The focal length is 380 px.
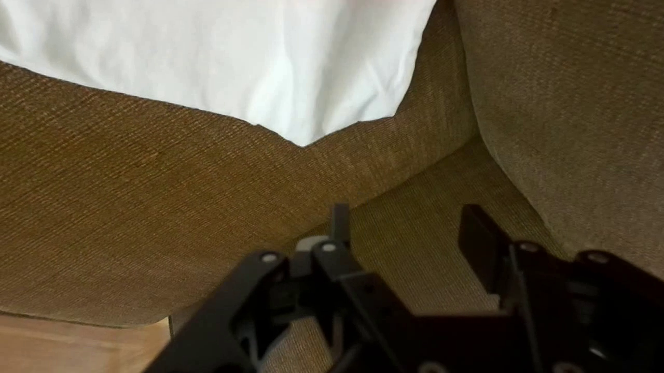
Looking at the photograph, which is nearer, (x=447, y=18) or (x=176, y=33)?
(x=176, y=33)

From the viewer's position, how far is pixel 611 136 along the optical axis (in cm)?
25.4

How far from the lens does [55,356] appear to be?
4.806 ft

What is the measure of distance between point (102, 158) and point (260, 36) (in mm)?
174

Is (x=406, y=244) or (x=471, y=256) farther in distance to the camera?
(x=406, y=244)

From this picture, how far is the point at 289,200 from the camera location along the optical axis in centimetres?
46.8

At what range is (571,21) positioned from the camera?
21.4 cm

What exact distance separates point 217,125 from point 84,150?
10.7 cm

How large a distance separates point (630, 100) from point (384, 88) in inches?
6.88

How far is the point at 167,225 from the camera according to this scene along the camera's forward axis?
41.9 centimetres

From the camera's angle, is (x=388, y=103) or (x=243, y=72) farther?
(x=388, y=103)

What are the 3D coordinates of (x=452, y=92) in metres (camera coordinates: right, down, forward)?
(0.132, -0.107, 0.426)

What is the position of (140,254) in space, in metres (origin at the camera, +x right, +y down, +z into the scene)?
(-0.224, 0.077, 0.438)

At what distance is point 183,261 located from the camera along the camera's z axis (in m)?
0.480

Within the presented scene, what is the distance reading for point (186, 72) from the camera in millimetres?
275

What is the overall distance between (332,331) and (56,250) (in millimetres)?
391

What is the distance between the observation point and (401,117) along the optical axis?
42.6 cm
